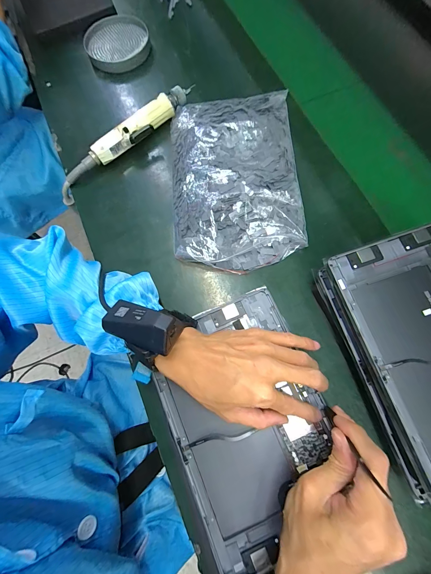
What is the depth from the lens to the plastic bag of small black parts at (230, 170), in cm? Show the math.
Opposite edges: (238, 98), (238, 273)
Actual span across the view ≈ 25.5 cm
Apparent span = 273 - 98 = 175 px
Focal length ≈ 260 px
Depth = focal length · actual span / apparent span = 260 · 25.5 / 175 = 37.9 cm
